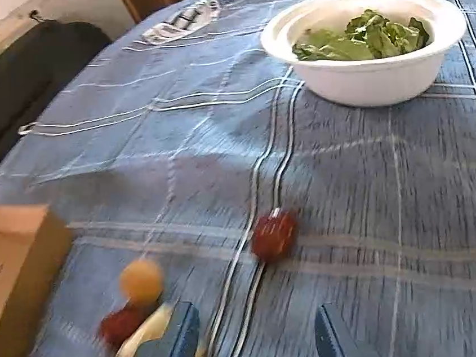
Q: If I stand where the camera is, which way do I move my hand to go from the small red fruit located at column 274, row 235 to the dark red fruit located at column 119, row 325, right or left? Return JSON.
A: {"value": "left"}
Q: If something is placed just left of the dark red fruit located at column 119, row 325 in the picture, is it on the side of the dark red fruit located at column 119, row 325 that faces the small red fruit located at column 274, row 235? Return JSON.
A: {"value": "no"}
